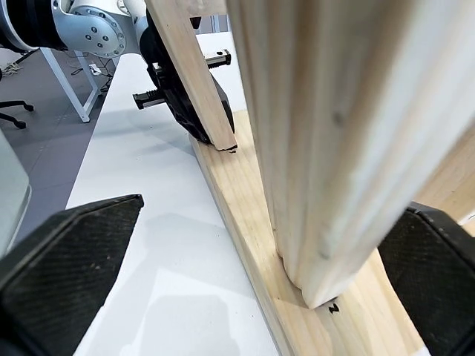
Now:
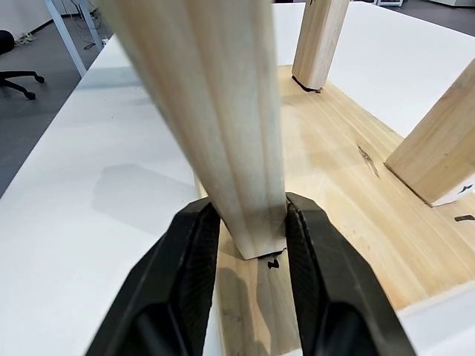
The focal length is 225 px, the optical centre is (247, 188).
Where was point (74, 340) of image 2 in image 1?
out of view
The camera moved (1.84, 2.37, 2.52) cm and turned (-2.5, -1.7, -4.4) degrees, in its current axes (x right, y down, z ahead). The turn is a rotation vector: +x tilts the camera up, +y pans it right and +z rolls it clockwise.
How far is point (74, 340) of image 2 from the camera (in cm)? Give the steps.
Same point in image 1: out of view, so can't triangulate
Estimated depth ≈ 9.9 cm
